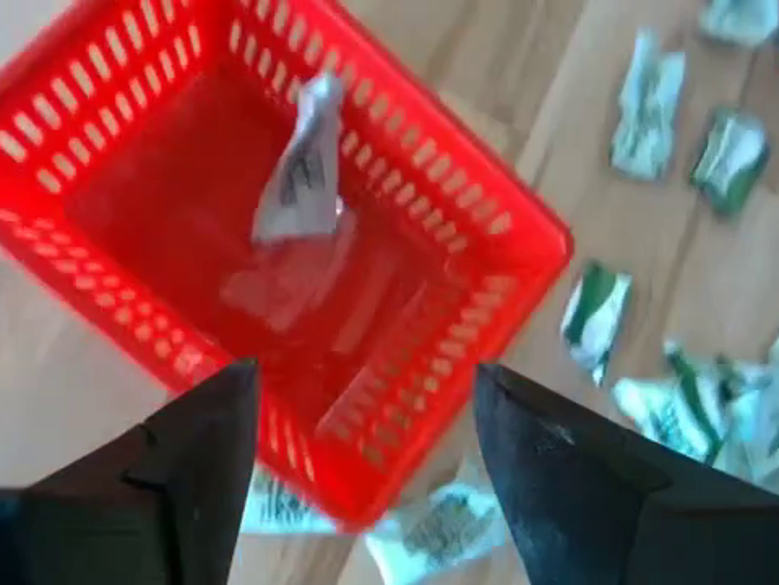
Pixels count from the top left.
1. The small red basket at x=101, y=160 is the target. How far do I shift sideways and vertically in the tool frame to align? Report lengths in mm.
Left: 89 millimeters, then up: 38 millimeters
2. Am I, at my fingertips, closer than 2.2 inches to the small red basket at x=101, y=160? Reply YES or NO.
NO
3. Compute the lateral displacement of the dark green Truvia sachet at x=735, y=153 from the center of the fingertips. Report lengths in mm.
Right: 183 millimeters
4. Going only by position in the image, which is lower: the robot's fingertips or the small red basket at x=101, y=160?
The robot's fingertips
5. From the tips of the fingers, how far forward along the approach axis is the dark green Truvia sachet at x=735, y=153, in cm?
15.9 centimeters
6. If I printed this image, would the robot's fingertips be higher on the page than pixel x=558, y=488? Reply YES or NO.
YES
